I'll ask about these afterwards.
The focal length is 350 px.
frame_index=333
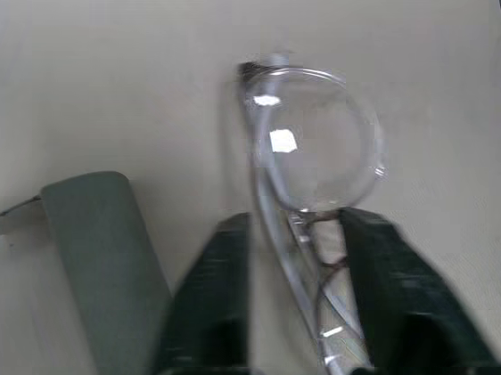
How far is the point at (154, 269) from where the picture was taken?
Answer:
11.2 centimeters
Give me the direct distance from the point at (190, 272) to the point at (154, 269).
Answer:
3.6 centimeters
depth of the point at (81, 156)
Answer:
12.8 centimeters
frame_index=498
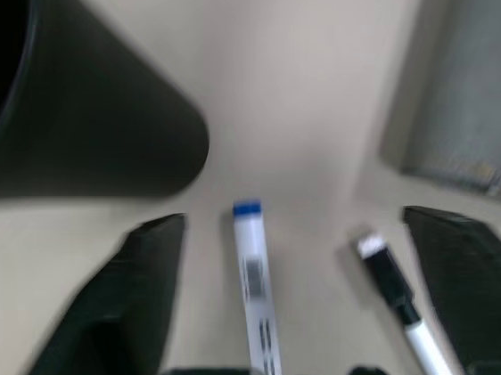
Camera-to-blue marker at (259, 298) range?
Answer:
16.2 centimeters
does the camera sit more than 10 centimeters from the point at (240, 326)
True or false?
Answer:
True
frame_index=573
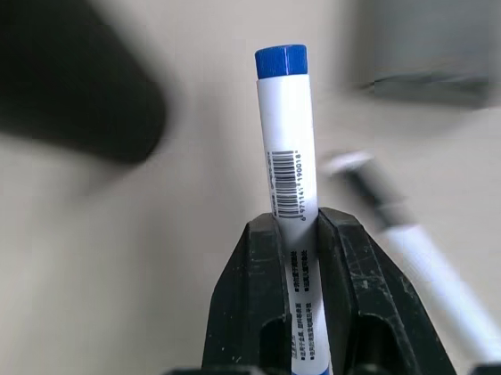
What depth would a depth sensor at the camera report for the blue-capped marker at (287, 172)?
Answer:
8.9 centimeters
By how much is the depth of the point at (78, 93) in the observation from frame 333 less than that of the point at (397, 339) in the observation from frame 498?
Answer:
2.5 centimeters
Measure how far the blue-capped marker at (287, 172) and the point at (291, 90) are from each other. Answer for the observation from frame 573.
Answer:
2.1 centimeters
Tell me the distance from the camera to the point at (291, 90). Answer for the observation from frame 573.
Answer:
8.5 centimeters
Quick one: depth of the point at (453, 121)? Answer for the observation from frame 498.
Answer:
13.6 centimeters
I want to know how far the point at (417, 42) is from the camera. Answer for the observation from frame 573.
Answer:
14.7 centimeters
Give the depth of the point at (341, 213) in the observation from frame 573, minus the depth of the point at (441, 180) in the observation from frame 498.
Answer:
-4.5 centimeters
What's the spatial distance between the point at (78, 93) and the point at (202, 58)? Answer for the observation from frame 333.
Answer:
4.8 centimeters
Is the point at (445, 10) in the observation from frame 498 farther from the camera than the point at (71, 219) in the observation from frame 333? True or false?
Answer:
True
